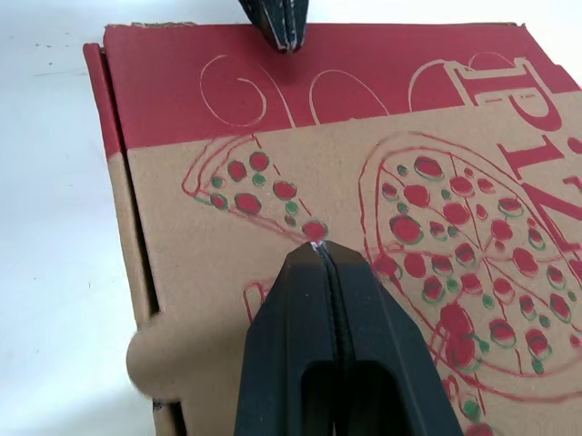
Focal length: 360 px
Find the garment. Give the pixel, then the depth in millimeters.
I can't tell, because I don't see any garment.
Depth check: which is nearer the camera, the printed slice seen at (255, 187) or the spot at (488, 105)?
the printed slice seen at (255, 187)
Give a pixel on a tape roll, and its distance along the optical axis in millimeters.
I can't spot any tape roll.
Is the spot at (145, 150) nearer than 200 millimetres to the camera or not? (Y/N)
Y
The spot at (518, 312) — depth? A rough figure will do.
117 millimetres
